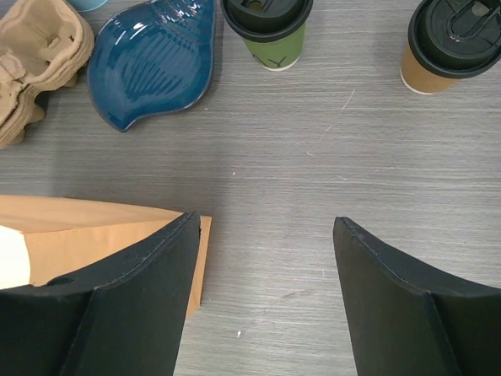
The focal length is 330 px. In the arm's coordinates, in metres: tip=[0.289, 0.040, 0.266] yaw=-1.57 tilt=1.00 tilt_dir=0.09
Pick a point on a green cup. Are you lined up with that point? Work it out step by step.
Green cup: pixel (266, 12)
Where the gripper would land if it went straight down: (295, 222)
Gap right in the picture ≈ -0.019 m
Gap up in the picture ≈ 0.189 m
Picture right, in the arm's axes = (cos(yaw), sin(yaw)) = (cos(-1.57), sin(-1.57)) = (0.001, -1.000)
Picture up, in the arm's axes = (-sin(yaw), cos(yaw)) = (1.000, 0.001)
Move = gap right * picture right + gap up * picture up = -0.019 * (0.001, -1.000) + 0.189 * (1.000, 0.001) = (0.189, 0.019) m
New position = tip + move = (0.289, 0.040) + (0.189, 0.019) = (0.478, 0.059) m
Length of the move = sqrt(0.189^2 + 0.019^2) = 0.190 m
Lined up (within 0.02 m)? 0.190 >= 0.02, so no
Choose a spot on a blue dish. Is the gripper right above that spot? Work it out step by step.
Blue dish: pixel (150, 67)
Where the gripper would land if it went straight down: (295, 222)
Gap right in the picture ≈ -0.184 m
Gap up in the picture ≈ 0.195 m
Picture right, in the arm's axes = (cos(yaw), sin(yaw)) = (cos(-1.57), sin(-1.57)) = (0.001, -1.000)
Picture up, in the arm's axes = (-sin(yaw), cos(yaw)) = (1.000, 0.001)
Move = gap right * picture right + gap up * picture up = -0.184 * (0.001, -1.000) + 0.195 * (1.000, 0.001) = (0.195, 0.184) m
New position = tip + move = (0.289, 0.040) + (0.195, 0.184) = (0.484, 0.224) m
Length of the move = sqrt(0.195^2 + 0.184^2) = 0.268 m
Lined up (within 0.02 m)? 0.268 >= 0.02, so no
